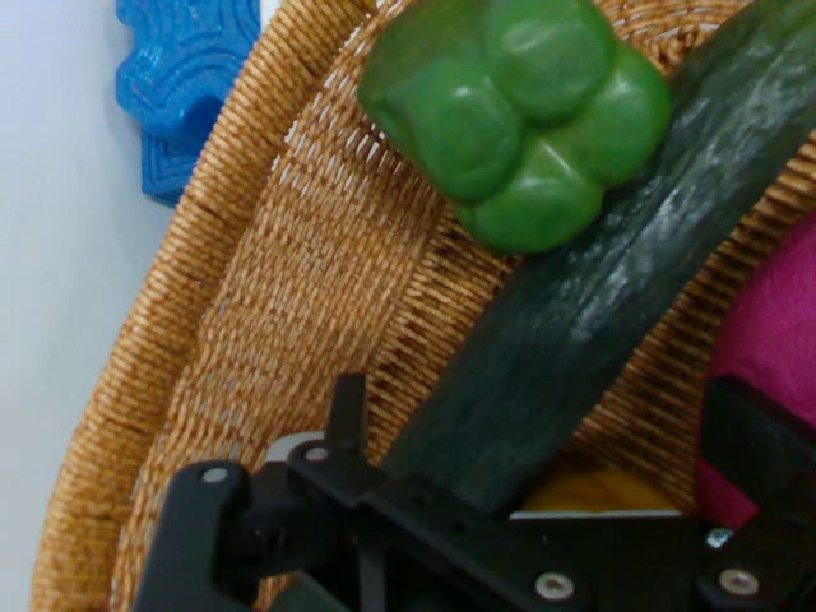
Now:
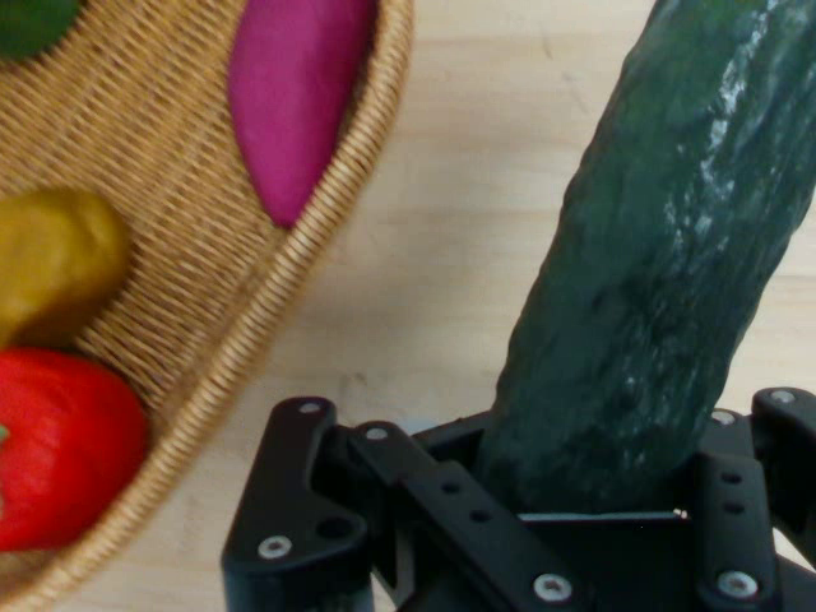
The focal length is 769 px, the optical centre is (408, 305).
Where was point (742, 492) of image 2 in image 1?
on the gripper
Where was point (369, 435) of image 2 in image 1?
on the gripper
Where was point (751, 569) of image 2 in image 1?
on the gripper
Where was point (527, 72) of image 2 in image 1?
out of view
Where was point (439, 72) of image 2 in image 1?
out of view
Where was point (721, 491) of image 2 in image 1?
on the gripper
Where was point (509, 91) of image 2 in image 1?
out of view
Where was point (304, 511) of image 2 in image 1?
on the gripper
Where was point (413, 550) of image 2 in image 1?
on the gripper
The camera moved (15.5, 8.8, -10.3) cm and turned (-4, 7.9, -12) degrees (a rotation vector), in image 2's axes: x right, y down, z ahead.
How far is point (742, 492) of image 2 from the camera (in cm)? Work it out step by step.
Same point in image 1: it moves with the camera, so can't triangulate
Estimated depth ≈ 11.5 cm
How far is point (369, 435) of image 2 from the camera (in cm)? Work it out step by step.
Same point in image 1: it moves with the camera, so can't triangulate
Estimated depth ≈ 14.4 cm
